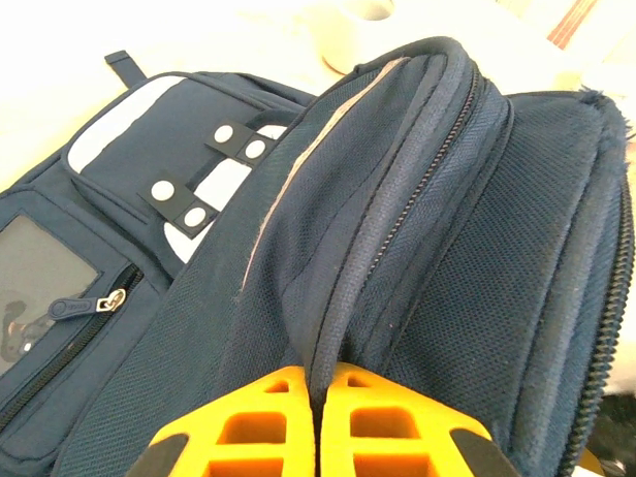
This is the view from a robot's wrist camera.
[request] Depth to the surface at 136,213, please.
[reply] 0.293 m
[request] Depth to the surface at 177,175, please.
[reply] 0.311 m
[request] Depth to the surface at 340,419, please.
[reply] 0.067 m
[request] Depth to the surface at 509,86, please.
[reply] 0.509 m
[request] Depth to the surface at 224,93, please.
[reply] 0.348 m
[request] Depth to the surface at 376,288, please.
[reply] 0.091 m
